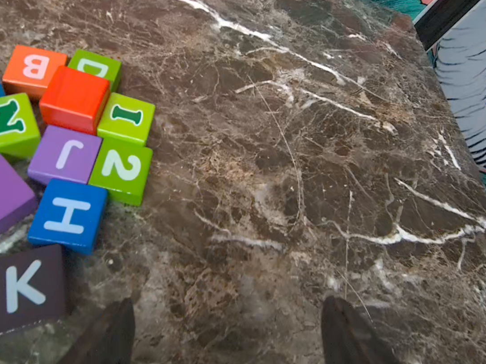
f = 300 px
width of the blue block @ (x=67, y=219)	3.0 centimetres.
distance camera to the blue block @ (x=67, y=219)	15.0 centimetres.
